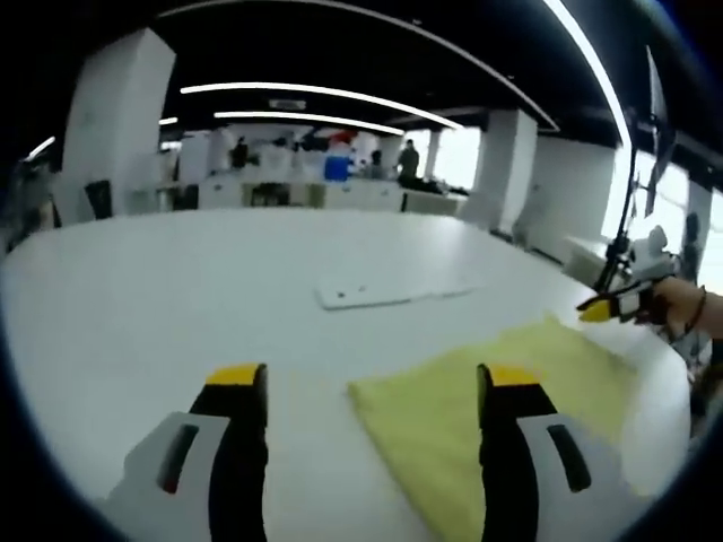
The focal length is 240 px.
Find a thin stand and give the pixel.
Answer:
(621, 226)

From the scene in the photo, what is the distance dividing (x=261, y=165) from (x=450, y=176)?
15.003 feet

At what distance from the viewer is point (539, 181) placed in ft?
12.014

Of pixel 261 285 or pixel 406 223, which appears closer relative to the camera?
pixel 261 285

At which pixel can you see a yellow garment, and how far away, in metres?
[435,418], 0.160 metres

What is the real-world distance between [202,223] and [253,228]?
0.595 feet

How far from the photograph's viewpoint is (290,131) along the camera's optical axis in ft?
17.707

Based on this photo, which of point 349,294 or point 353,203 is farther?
point 353,203

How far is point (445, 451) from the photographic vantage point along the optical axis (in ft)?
0.428

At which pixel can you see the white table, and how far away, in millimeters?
(170, 283), 267 millimeters

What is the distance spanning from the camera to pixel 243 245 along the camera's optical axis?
1.446 ft

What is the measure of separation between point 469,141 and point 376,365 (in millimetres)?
5701

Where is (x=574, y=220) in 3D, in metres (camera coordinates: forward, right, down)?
(3.099, 3.679, -0.822)

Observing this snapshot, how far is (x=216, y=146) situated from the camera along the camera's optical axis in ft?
9.834

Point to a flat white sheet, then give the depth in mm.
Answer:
(384, 291), 351 mm

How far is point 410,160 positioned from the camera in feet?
14.175

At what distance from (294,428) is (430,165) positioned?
634.0cm

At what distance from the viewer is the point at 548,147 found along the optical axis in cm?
333.4

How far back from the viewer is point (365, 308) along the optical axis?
0.308m

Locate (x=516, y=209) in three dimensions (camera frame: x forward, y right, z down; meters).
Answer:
(3.719, 2.679, -1.041)

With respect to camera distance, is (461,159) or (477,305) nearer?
(477,305)
